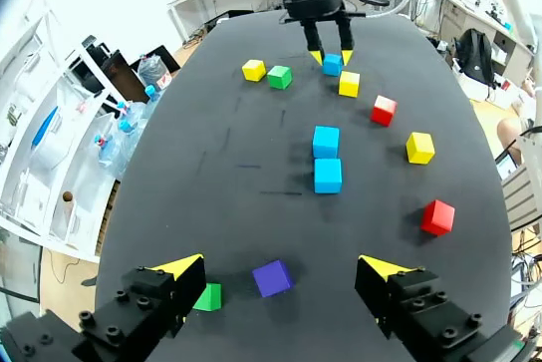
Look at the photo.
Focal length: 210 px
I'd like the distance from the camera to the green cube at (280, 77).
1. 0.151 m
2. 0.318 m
2.
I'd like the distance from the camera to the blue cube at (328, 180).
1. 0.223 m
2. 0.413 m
1.
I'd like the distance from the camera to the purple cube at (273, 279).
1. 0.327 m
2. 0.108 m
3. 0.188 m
3.
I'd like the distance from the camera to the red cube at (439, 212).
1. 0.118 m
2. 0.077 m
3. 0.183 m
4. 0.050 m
3.
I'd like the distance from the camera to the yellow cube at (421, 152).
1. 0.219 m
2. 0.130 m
1.
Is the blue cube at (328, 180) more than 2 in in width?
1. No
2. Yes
1.
